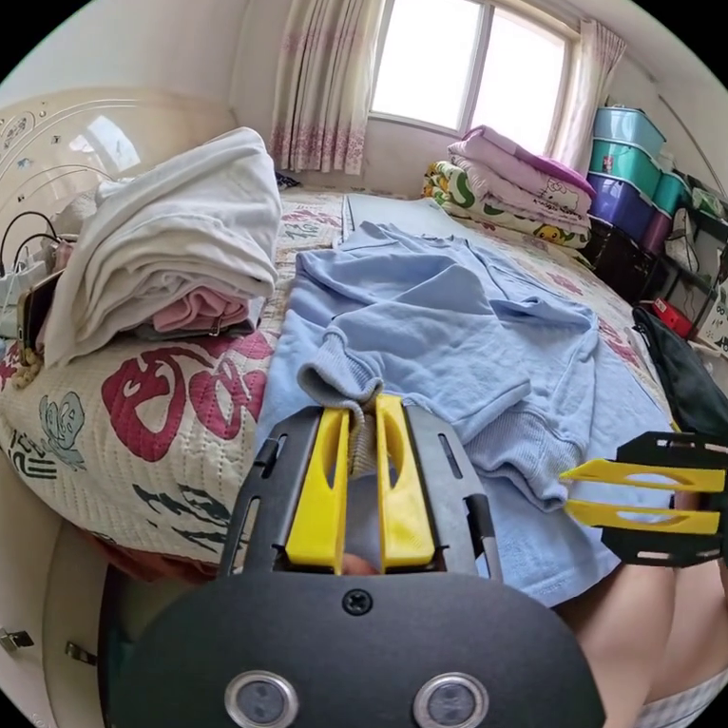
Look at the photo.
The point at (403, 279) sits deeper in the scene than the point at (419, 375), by 0.137 metres.
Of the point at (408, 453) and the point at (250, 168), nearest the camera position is the point at (408, 453).
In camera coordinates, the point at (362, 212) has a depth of 0.869 metres.
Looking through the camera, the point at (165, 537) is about 0.187 metres away.
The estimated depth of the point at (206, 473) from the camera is 0.163 metres.
